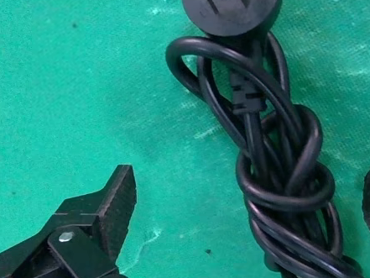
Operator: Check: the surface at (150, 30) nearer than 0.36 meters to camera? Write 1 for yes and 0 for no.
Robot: 1
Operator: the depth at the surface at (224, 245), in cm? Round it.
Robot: 18 centimeters from the camera.
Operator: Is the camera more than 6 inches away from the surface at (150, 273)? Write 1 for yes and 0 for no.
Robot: 1
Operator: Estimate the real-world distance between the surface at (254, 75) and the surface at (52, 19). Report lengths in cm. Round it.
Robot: Around 10 centimeters, point to point.
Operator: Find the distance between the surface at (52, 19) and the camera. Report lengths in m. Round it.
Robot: Approximately 0.18 meters.
